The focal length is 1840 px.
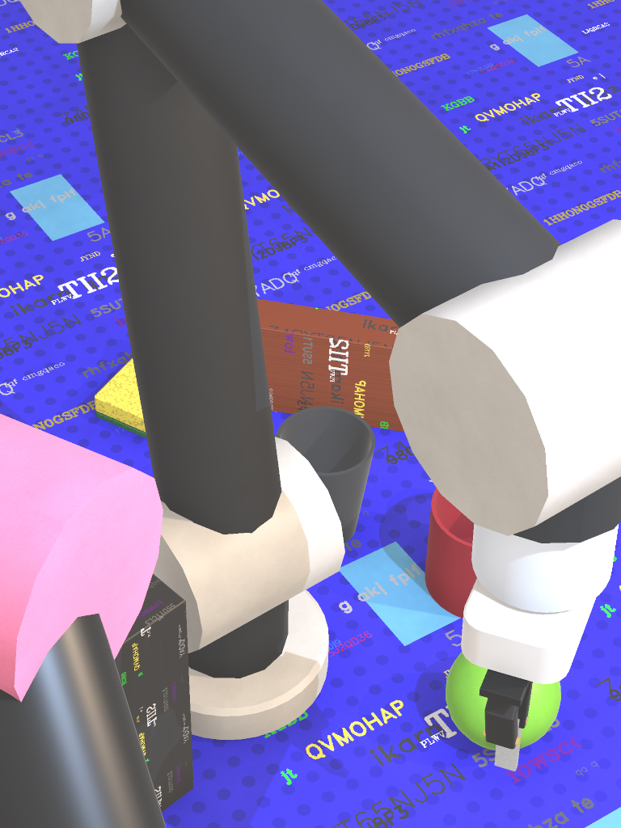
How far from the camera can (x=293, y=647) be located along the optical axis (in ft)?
4.33

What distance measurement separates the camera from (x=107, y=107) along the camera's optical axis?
1.04m

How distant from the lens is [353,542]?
1444 millimetres

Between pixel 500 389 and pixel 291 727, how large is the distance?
0.58 meters

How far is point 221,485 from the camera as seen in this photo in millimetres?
1185

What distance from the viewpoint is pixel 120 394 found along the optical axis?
1.53 meters

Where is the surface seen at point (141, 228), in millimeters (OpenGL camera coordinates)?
(-100, 109, -1081)

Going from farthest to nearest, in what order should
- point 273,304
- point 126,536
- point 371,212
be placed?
point 273,304 > point 371,212 > point 126,536

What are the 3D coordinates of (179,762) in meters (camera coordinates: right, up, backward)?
(-0.089, -0.235, -1.239)

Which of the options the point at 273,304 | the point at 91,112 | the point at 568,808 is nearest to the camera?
the point at 91,112

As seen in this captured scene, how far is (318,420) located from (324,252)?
32.5 centimetres

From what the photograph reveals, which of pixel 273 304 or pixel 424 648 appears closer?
pixel 424 648

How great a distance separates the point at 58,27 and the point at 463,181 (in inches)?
10.73

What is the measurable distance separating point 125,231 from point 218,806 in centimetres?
41.8

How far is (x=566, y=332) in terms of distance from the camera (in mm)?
803

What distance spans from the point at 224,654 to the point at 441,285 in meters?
0.50

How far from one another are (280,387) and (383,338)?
104mm

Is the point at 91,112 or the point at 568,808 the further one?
the point at 568,808

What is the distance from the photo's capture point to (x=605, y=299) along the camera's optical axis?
2.678ft

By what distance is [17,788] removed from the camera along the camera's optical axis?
572mm

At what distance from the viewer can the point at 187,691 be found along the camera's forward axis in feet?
3.93

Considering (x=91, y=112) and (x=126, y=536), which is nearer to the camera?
(x=126, y=536)

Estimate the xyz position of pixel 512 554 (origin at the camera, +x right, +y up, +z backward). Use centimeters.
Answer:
(9.8, -6.8, -89.6)
